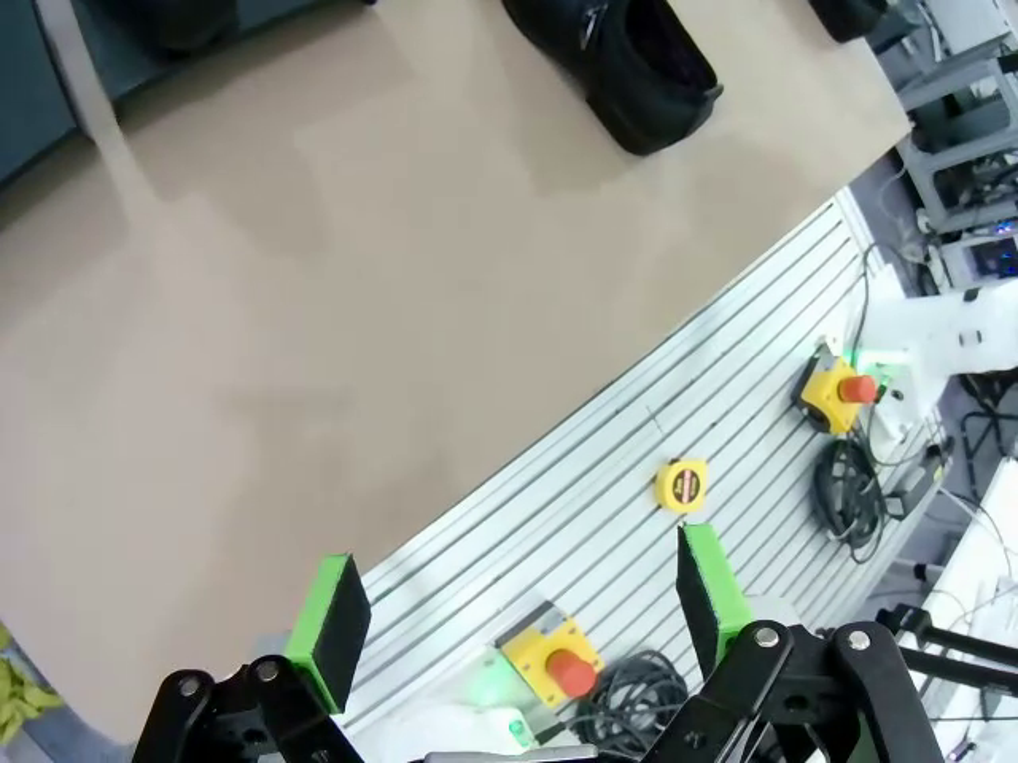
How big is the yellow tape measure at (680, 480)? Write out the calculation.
True size ~ 6.1 cm
Edges: (680, 460), (680, 514)
Apparent size = 514 - 460 = 54 px
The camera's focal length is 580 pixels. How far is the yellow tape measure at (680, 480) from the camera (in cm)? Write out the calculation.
Distance from the camera = focal length * true size / apparent size = 580 * 6.1 / 54 = 65.5 cm
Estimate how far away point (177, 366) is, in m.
0.347
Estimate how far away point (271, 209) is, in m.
0.370
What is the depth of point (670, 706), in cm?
60.4
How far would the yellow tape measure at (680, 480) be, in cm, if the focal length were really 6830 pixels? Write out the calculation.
Distance from the camera = focal length * true size / apparent size = 6830 * 6.1 / 54 = 771.5 cm
